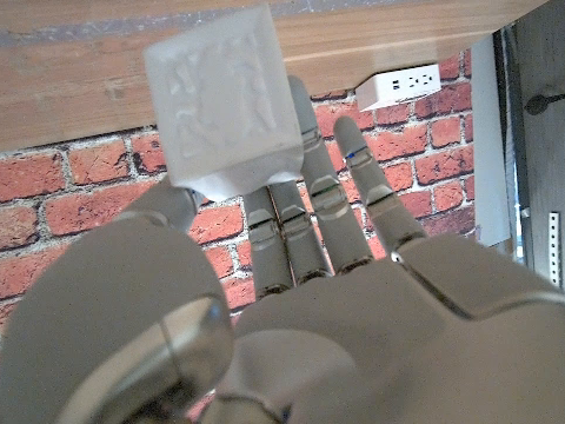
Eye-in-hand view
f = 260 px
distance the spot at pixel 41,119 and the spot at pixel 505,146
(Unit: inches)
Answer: 69.7 in.
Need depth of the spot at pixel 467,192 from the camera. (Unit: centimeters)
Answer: 64.6 cm.
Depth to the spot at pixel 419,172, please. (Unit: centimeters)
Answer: 60.5 cm.
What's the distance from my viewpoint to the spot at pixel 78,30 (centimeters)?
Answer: 19.6 cm.
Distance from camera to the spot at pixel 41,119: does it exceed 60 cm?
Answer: Nope.
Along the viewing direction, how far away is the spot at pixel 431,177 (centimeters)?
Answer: 61.5 cm.
